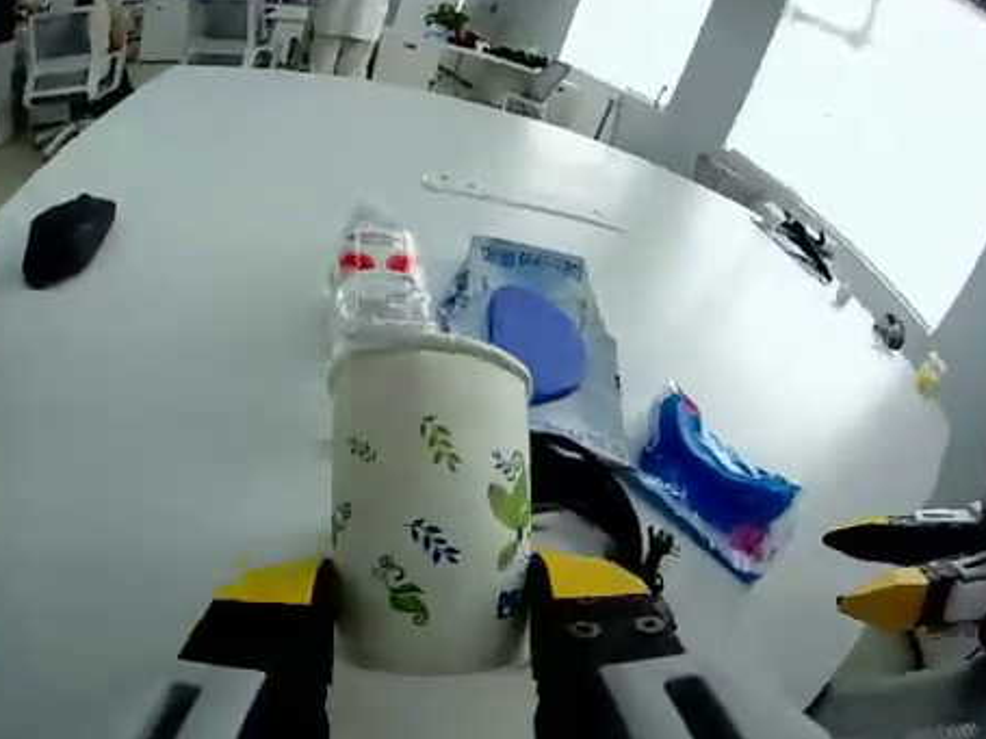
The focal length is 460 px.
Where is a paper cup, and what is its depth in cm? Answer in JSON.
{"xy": [432, 445], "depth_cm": 10.2}
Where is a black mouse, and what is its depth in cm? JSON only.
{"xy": [66, 239], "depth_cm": 22.9}
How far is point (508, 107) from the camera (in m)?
2.88
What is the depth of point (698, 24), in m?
2.28
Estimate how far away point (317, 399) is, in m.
0.24
